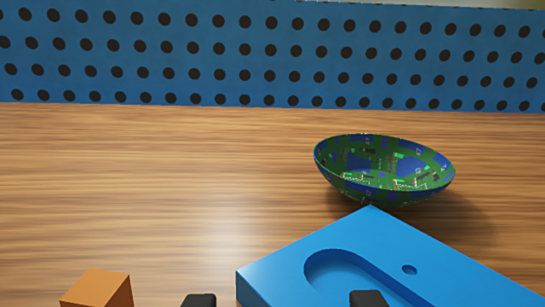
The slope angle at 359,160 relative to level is 41°.
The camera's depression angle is 24°.
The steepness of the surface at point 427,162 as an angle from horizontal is 54°.
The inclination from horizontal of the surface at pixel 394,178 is 2°.
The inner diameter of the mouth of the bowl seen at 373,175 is 12 cm.
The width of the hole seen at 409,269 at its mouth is 1 cm.
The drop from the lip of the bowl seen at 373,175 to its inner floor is 3 cm.
